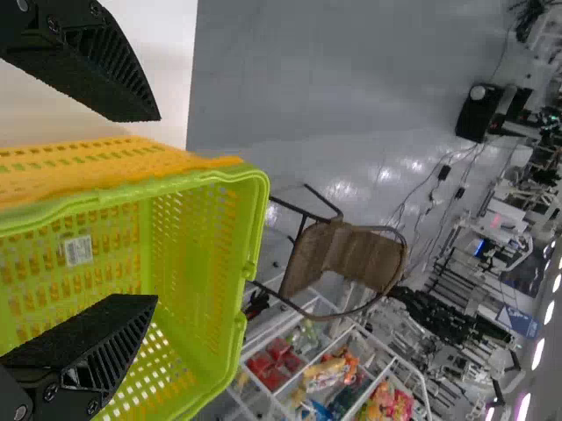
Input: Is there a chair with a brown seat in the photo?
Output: Yes, there is a chair with a brown seat and back.
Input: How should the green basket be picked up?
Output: Grip it firmly by its top rim and keep it level so that nothing inside spills.
Input: which is deeper the green basket at (198, 233) or pixel (60, 186)
Output: the green basket at (198, 233)
Input: Compute the depth of pixel (334, 37) in camera coordinates. Use feet. A rough figure will do.
Output: 6 ft
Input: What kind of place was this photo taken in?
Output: A large indoor room with equipment
Input: What's the distance from my viewpoint to pixel (385, 188) (feet)? A rough figure will do.
Output: 10 ft
